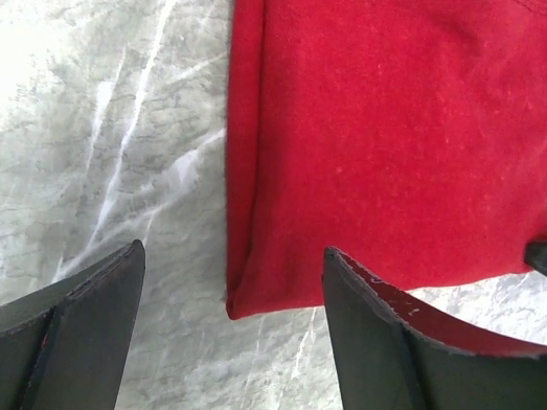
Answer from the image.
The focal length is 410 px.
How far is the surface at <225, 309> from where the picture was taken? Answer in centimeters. approx. 19.5 centimetres
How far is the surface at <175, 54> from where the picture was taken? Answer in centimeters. approx. 16.4 centimetres
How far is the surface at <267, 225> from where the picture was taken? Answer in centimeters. approx. 18.3 centimetres
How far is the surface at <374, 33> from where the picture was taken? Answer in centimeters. approx. 19.8 centimetres
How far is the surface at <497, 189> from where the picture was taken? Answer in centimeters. approx. 25.2 centimetres
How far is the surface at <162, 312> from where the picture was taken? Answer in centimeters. approx. 18.0 centimetres
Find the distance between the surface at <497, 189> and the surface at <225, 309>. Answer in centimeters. approx. 17.7 centimetres
